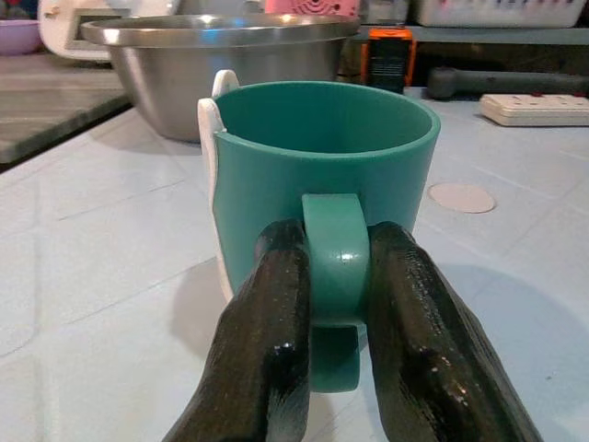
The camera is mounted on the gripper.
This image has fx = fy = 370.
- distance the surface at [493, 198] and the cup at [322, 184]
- 23.0 cm.
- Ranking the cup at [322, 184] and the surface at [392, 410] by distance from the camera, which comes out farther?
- The cup at [322, 184].
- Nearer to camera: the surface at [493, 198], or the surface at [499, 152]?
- The surface at [493, 198].
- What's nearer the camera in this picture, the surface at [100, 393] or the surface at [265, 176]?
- The surface at [265, 176].
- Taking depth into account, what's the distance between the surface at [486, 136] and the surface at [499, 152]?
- 4.7 cm.
